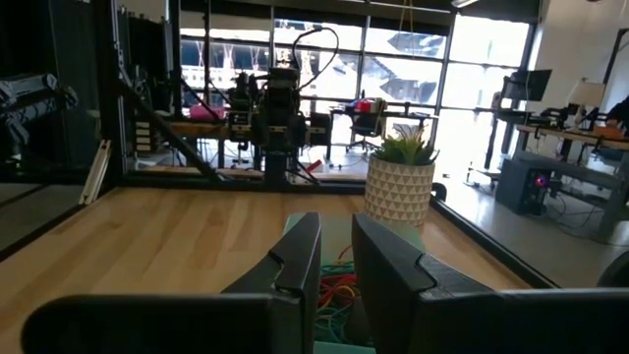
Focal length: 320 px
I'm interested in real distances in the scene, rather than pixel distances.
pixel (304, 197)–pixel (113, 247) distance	39.4 centimeters
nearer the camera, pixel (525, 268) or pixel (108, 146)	pixel (525, 268)
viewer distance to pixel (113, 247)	47.1 centimeters
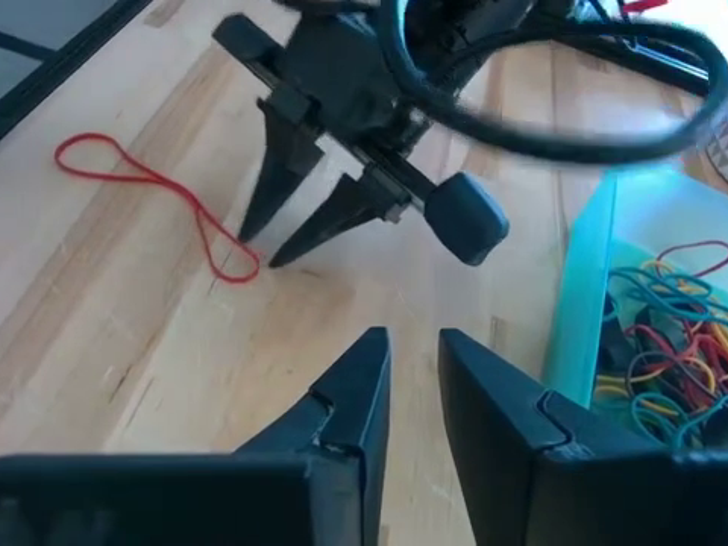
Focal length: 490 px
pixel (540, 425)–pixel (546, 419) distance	0.2 centimeters
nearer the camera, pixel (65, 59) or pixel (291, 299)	pixel (291, 299)
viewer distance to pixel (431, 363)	28.3 centimeters
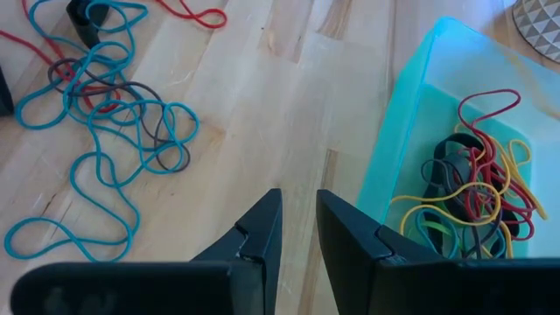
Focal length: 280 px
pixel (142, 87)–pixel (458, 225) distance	28.0 centimeters
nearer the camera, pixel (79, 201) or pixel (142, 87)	pixel (79, 201)
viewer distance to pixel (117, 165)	20.9 centimeters
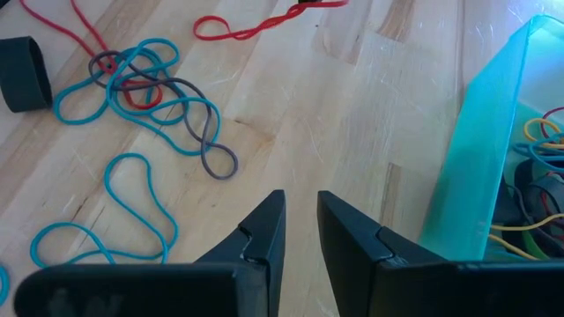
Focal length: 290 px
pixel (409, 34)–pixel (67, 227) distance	31.8 centimeters
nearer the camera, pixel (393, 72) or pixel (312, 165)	pixel (312, 165)
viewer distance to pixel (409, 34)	27.9 centimeters
